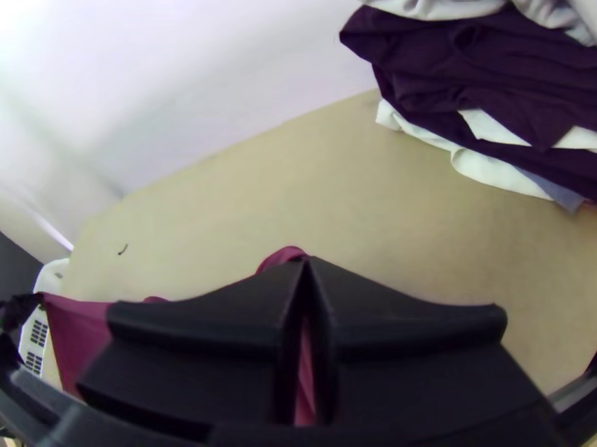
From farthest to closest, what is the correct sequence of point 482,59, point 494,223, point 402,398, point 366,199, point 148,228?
1. point 148,228
2. point 366,199
3. point 494,223
4. point 482,59
5. point 402,398

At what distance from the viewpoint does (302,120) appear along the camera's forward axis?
431mm

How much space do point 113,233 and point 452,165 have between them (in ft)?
2.188

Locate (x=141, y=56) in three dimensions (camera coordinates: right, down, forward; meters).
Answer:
(-0.316, -0.316, 0.425)

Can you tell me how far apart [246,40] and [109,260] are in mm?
515

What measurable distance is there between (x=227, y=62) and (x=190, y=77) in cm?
8.4

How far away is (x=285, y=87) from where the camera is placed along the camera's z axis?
491mm

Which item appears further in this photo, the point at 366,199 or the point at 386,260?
the point at 366,199

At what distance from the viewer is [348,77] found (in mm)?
468

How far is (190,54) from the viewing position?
43.3 cm

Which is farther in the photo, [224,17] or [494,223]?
[224,17]

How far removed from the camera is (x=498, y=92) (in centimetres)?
16.3

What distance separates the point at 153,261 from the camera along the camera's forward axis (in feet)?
1.387

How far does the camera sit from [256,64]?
0.454 metres

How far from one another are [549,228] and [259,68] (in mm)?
502

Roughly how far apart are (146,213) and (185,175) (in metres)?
0.117

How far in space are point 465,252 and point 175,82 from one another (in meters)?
0.561

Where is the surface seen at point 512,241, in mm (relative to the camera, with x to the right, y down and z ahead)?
(186, 22, 199)

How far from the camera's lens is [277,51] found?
1.425 ft

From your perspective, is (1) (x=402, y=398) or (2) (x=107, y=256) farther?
(2) (x=107, y=256)

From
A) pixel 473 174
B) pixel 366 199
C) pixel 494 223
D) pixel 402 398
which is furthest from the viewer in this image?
pixel 366 199

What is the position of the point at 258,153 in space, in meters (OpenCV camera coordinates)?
(-0.064, -0.110, 0.438)

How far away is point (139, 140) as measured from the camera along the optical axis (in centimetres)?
58.9
